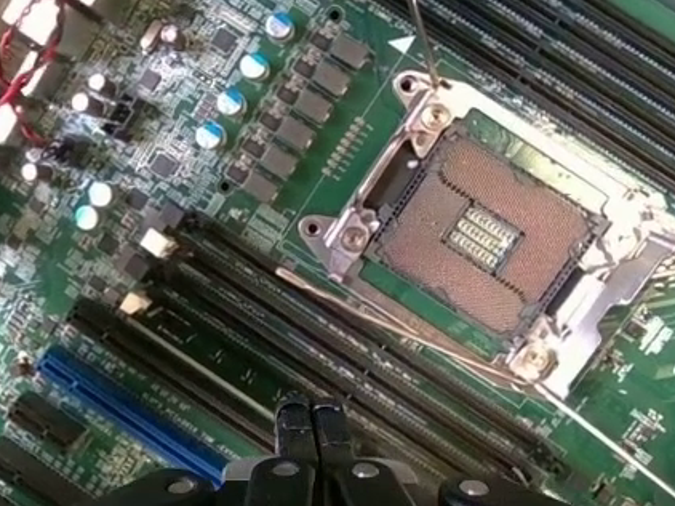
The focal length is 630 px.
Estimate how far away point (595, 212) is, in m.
0.201
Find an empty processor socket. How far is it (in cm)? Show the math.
Pixel: (490, 226)
Opposite edges: (408, 186), (560, 288)
Span in the image = sqrt((560 - 408)**2 + (288 - 186)**2) = 183 px
Real span ~ 5.8 cm
Distance from the camera = focal length * real span / span in the image = 630 * 5.8 / 183 = 20.0 cm
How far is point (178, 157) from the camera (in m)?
0.214
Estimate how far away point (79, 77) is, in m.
0.215
